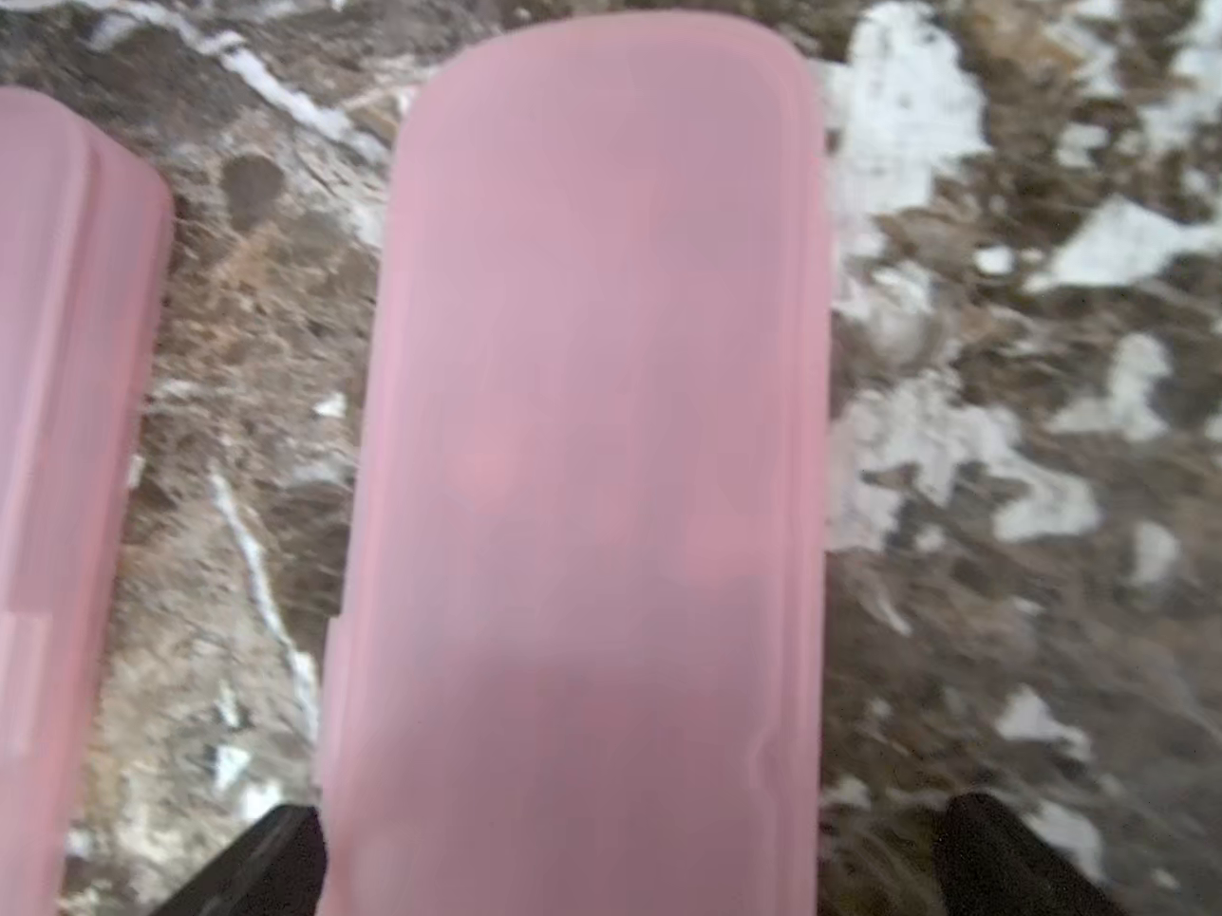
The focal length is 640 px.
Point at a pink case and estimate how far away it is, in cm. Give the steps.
Position in the image: (573, 680)
Endpoints: (354, 525), (821, 539)
Size in the image = sqrt((821 - 354)**2 + (539 - 525)**2) = 467 px
Real size ~ 7.8 cm
Distance = focal length * real size / size in the image = 640 * 7.8 / 467 = 10.7 cm
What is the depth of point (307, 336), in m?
0.132
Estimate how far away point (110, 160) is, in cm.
12.8
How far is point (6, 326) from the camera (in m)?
0.120
